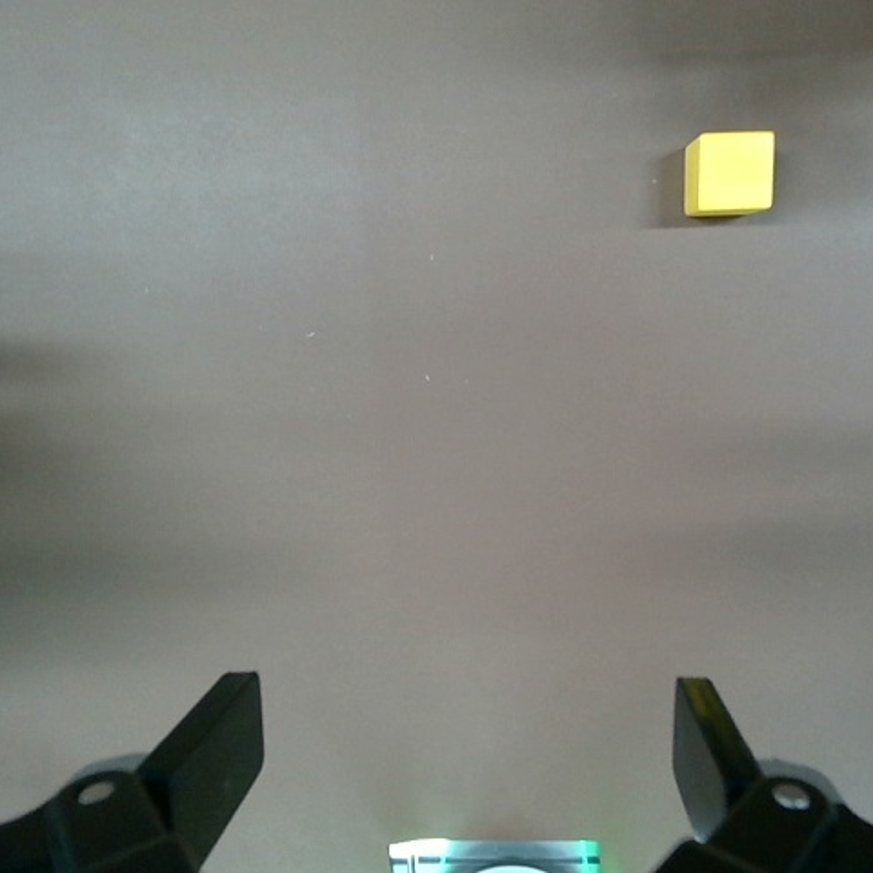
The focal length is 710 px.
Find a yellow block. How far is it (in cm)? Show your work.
Pixel: (728, 164)
Endpoints: (686, 173), (772, 173)
Size in pixels = 772 − 686 = 86 px
Actual size ≈ 5.6 cm
Depth = focal length × actual size ÷ size in pixels = 710 × 5.6 ÷ 86 = 46.2 cm
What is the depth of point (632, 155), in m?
0.51
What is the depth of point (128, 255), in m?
0.53
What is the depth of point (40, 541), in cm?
58.8
